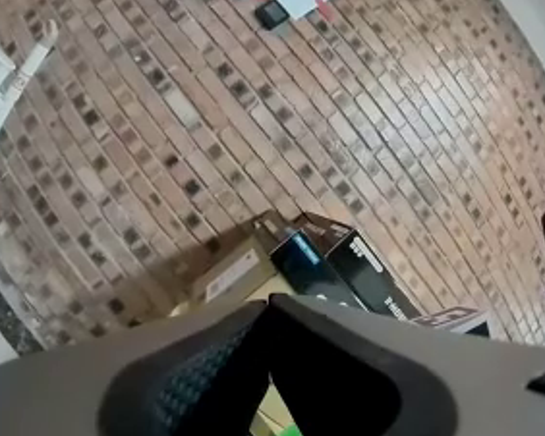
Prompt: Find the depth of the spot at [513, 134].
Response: The camera is 970 mm from the spot at [513, 134].

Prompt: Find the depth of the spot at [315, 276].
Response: The camera is 522 mm from the spot at [315, 276].

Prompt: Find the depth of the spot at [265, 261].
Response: The camera is 602 mm from the spot at [265, 261].

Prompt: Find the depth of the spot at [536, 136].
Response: The camera is 995 mm from the spot at [536, 136].

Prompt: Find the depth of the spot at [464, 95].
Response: The camera is 914 mm from the spot at [464, 95].

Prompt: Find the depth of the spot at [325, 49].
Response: The camera is 819 mm from the spot at [325, 49].

